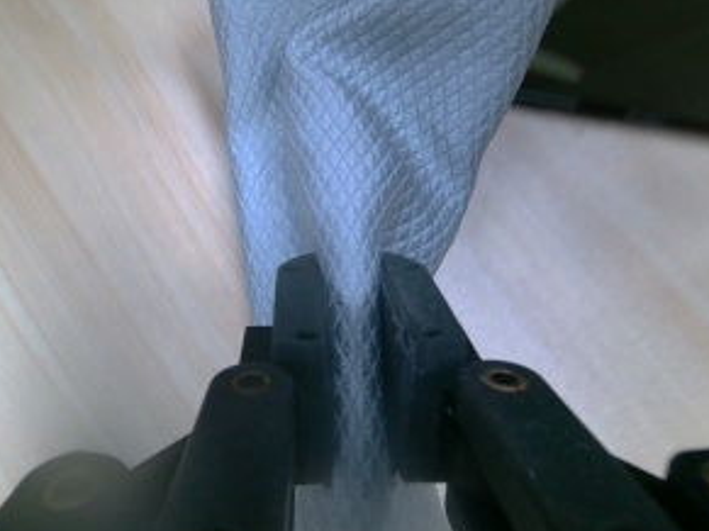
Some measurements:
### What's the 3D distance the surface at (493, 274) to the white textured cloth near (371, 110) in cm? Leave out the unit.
6.4

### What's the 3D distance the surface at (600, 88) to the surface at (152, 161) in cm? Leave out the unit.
12.1

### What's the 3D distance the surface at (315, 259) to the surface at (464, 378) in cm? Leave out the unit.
3.5

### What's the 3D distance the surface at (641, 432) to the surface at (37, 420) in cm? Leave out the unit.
15.1

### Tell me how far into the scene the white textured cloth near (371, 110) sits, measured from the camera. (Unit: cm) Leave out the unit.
9.4

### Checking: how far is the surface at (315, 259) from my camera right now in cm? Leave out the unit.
9.1

